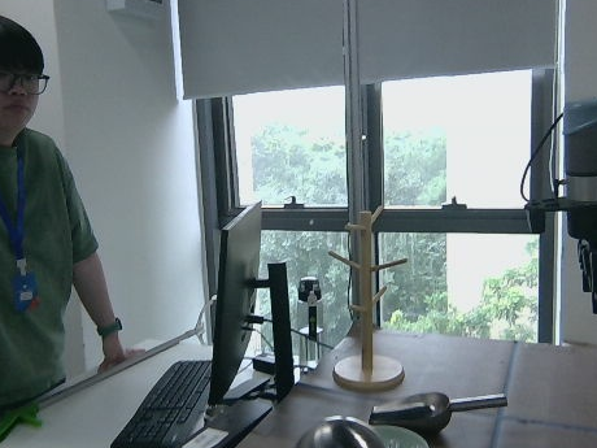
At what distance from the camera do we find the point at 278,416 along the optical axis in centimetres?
111.0

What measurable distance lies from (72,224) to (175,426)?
2.069 ft

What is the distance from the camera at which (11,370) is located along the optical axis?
1.384 metres

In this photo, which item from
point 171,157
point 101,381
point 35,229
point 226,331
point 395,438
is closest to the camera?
point 395,438

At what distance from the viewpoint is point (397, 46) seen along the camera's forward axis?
2.657 m

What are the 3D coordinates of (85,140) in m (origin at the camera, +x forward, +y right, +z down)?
(2.439, -0.860, -0.335)

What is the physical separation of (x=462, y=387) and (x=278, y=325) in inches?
15.83

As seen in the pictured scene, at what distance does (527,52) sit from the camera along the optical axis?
2.476 m

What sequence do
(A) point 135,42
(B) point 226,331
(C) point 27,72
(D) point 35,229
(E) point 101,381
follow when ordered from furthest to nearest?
(A) point 135,42 → (E) point 101,381 → (D) point 35,229 → (C) point 27,72 → (B) point 226,331

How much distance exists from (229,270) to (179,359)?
2.346ft

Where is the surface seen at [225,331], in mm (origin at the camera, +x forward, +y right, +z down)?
(1091, -132, 194)

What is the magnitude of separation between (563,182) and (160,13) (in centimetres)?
238.6

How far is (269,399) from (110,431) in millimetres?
343

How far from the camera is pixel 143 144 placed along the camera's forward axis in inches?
110.20

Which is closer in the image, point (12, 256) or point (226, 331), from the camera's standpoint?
point (226, 331)

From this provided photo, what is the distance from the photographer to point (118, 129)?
8.653 ft

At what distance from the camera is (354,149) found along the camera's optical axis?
1.525 metres

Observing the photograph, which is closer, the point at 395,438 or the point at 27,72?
the point at 395,438

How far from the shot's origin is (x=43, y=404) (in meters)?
1.427

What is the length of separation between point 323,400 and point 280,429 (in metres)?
0.133

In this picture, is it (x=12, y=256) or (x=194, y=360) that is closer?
(x=12, y=256)

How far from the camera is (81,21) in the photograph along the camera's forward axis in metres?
2.406

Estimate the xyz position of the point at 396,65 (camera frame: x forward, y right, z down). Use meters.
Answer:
(2.675, 0.434, -0.703)
